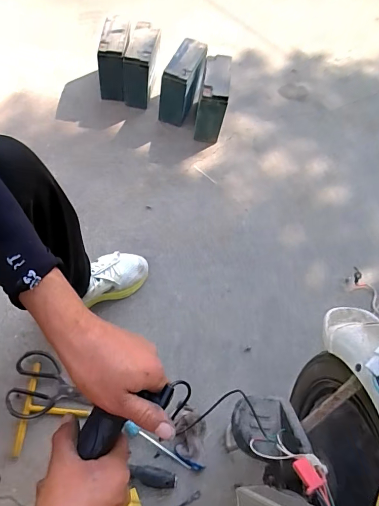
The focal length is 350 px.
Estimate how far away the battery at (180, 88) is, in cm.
111.6
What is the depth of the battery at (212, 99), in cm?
104.8
